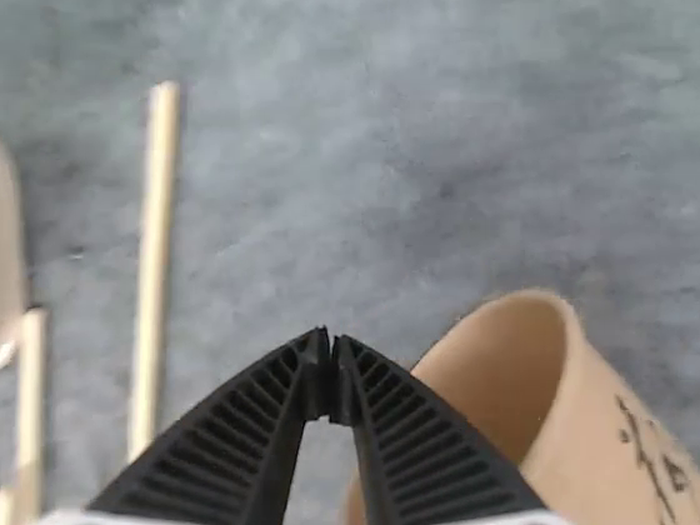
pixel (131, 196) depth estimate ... 16.8 cm
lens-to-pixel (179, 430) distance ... 9.7 cm
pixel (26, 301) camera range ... 17.2 cm
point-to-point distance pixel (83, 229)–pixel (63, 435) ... 6.2 cm
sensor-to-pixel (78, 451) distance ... 17.4 cm
